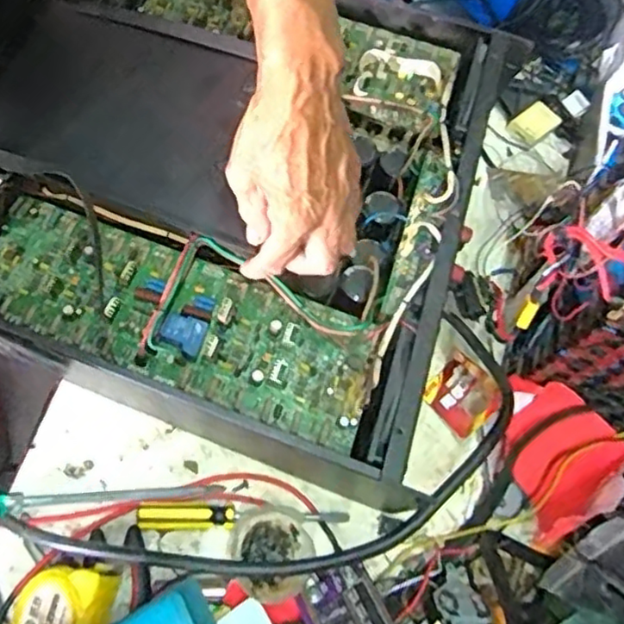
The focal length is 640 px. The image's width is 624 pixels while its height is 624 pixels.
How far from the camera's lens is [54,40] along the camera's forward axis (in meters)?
0.527

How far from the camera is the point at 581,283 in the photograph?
0.497 m

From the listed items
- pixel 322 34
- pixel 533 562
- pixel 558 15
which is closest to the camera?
pixel 322 34

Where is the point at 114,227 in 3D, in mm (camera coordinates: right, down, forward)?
(-167, -72, 519)

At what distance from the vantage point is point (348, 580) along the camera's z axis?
539mm

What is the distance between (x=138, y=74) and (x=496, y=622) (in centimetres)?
52.2

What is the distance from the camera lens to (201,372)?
495 millimetres

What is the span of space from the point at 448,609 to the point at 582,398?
189 mm

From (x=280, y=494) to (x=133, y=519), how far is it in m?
0.123

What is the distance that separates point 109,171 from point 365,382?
0.860 ft

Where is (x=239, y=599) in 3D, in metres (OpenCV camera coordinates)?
(-0.058, 0.206, 0.513)

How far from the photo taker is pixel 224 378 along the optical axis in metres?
0.496

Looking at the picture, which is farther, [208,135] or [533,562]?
[533,562]

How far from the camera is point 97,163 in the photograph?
1.650 feet

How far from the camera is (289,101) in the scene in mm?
390

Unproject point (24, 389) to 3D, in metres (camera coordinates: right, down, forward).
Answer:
(-0.509, 0.132, 1.110)

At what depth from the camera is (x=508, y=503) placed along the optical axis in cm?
59.7

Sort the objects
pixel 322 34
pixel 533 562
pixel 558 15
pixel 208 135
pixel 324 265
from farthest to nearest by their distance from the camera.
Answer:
pixel 558 15
pixel 533 562
pixel 208 135
pixel 324 265
pixel 322 34

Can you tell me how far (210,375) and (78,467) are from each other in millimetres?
153

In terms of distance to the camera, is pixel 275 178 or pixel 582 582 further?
pixel 582 582

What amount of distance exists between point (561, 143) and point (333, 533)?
483 millimetres

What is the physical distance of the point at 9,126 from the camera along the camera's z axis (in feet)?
1.622

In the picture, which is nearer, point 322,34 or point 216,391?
point 322,34
